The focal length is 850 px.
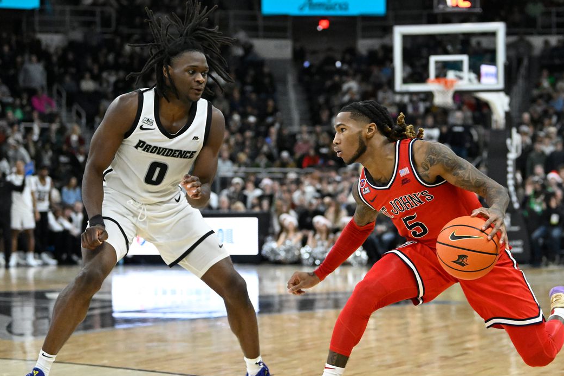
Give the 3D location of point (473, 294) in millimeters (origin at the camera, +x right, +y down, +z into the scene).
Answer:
(1049, 584, 4614)

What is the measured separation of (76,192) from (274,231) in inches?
159

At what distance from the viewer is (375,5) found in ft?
89.5

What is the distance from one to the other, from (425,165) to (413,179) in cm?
10

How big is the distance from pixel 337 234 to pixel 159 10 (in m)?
12.6

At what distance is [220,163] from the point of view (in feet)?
60.0

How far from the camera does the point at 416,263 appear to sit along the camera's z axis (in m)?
4.67

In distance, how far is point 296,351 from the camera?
669 cm

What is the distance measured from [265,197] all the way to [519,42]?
10.9m

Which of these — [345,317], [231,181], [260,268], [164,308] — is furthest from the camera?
[231,181]

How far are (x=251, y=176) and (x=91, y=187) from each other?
12234 mm

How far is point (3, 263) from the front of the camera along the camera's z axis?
50.5 feet

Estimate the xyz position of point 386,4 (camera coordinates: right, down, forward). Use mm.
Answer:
(3352, -5907, 27338)

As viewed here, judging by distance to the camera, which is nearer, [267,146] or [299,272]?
[299,272]

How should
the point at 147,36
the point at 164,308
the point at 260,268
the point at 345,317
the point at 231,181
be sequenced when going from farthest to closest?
the point at 147,36 > the point at 231,181 > the point at 260,268 > the point at 164,308 > the point at 345,317

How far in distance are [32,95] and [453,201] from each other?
17564mm

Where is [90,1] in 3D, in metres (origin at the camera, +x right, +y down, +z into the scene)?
(-5.62, -5.46, 25.02)

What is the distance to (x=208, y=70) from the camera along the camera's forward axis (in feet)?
16.6

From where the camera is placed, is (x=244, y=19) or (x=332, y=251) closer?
(x=332, y=251)

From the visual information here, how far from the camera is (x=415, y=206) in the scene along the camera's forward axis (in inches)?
183

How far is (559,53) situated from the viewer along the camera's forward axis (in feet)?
76.5

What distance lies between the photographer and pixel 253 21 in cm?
2717

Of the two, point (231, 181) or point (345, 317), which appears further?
point (231, 181)
